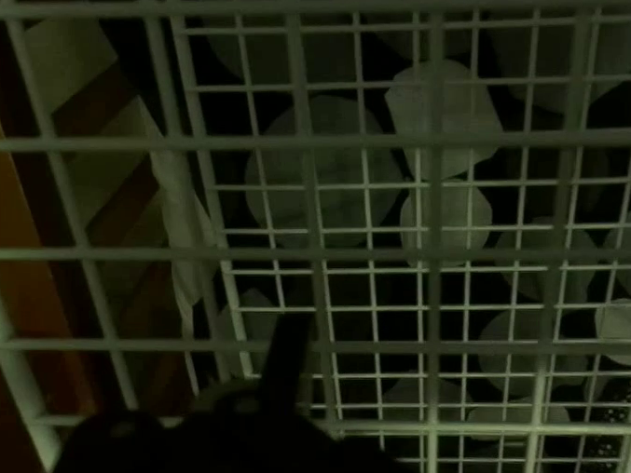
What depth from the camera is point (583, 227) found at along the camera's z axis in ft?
1.722

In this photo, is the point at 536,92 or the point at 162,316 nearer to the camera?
the point at 536,92

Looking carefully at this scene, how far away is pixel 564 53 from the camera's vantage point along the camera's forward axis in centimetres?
46.7

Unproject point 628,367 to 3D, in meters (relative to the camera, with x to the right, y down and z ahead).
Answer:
(0.275, 0.115, 0.580)

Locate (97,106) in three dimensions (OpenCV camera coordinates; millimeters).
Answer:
(-165, -99, 538)

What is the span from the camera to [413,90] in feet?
1.611

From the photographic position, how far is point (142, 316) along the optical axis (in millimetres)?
651

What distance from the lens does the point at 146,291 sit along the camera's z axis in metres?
0.659

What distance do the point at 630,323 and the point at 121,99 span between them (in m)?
0.457

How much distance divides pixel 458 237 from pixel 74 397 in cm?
32.0

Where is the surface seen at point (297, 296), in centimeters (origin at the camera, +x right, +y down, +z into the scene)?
(-1.5, 5.3, 59.5)

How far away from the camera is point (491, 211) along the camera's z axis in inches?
21.20

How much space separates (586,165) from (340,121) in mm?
188

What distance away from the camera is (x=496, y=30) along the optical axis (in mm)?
470

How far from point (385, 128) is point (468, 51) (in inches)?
3.20

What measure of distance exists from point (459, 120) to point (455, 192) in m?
0.061

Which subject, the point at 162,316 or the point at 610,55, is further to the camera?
the point at 162,316

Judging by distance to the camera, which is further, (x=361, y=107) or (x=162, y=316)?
(x=162, y=316)

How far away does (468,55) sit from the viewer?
18.89 inches

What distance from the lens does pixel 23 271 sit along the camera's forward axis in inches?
18.36
